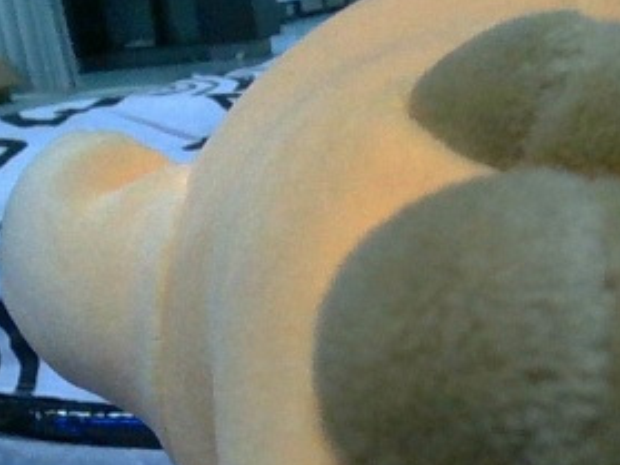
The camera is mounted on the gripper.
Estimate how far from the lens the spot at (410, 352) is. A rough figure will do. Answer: 5 cm
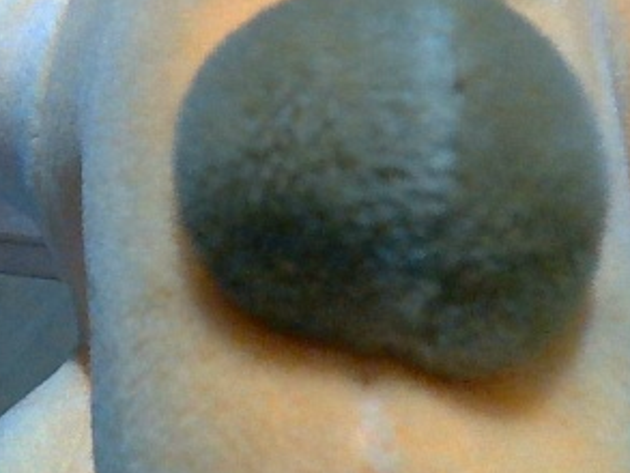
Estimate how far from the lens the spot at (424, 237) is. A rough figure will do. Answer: 5 cm
